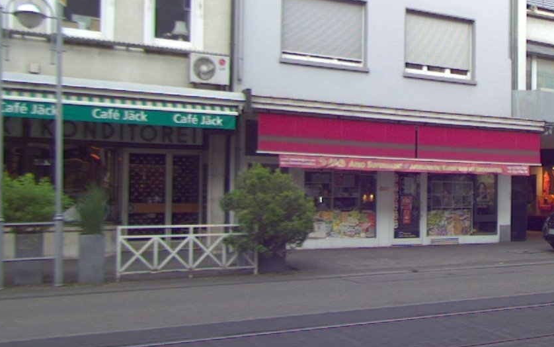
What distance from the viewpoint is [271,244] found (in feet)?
41.5

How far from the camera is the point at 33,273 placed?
1168 cm

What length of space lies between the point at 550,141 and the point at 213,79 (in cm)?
1400

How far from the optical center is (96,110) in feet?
45.3

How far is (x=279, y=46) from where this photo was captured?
55.6 ft

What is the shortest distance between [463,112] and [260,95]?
5518 millimetres

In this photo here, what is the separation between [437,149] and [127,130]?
295 inches

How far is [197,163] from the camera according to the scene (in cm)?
1706

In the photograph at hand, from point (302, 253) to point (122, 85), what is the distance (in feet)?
16.8

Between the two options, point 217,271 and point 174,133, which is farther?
point 174,133

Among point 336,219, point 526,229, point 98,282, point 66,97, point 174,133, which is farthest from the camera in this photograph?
point 526,229

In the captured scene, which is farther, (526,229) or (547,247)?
(526,229)

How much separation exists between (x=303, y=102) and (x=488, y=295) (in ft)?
26.0

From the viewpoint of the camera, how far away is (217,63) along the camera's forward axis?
51.3 feet

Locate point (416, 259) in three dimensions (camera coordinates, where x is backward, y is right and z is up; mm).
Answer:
(-13964, 3042, -1825)

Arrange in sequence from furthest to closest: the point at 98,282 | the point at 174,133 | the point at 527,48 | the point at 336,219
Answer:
the point at 527,48
the point at 336,219
the point at 174,133
the point at 98,282

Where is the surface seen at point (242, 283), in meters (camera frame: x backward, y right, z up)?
(-10.88, -0.52, -1.72)

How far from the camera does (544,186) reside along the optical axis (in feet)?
86.7

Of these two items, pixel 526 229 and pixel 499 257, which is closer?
pixel 499 257

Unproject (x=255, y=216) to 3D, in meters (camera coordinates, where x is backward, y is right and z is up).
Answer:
(-12.75, -0.38, -0.79)

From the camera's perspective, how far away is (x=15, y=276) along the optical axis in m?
11.6

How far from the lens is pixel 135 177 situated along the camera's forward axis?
16529 millimetres

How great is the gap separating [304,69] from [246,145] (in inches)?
95.9
